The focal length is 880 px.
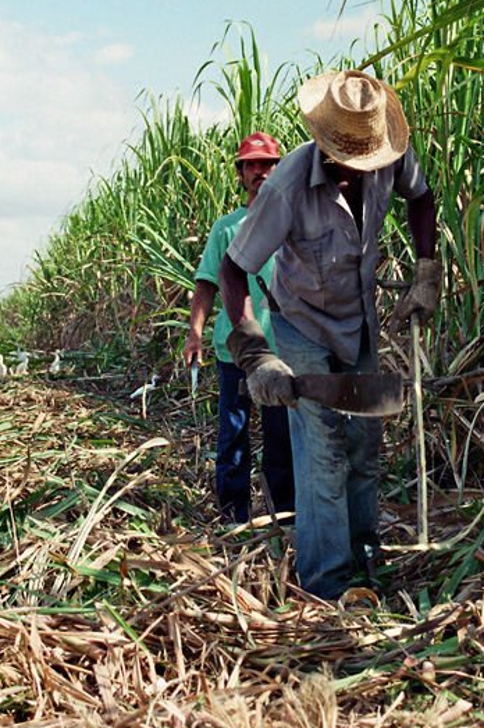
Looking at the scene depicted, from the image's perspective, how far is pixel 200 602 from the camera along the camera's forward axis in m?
2.37

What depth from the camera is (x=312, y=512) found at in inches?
101

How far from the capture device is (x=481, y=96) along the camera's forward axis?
10.6 feet

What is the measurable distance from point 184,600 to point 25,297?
7.28 metres

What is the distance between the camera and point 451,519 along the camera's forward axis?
2.79m

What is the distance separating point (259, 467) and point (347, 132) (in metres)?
1.85

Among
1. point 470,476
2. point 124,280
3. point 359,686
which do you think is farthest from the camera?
point 124,280

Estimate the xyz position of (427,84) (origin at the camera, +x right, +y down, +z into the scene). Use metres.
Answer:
(0.73, -1.10, 3.40)

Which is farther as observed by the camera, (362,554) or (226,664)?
(362,554)

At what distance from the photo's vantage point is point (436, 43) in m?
2.63

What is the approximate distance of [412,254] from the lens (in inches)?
134

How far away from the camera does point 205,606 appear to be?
2335 mm

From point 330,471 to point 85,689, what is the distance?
0.92 metres

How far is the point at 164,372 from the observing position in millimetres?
5366

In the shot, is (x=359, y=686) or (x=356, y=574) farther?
(x=356, y=574)

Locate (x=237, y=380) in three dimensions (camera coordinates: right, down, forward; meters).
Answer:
(-0.02, 0.06, 3.44)

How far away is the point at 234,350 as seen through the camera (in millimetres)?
2595

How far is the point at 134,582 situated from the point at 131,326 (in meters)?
3.47

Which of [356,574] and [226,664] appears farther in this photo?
[356,574]

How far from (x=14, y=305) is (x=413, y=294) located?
777cm

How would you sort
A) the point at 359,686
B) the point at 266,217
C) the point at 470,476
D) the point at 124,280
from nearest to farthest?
the point at 359,686 < the point at 266,217 < the point at 470,476 < the point at 124,280

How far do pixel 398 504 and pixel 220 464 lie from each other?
0.71 metres

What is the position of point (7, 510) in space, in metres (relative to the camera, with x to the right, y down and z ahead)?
(-0.77, 0.48, 2.92)
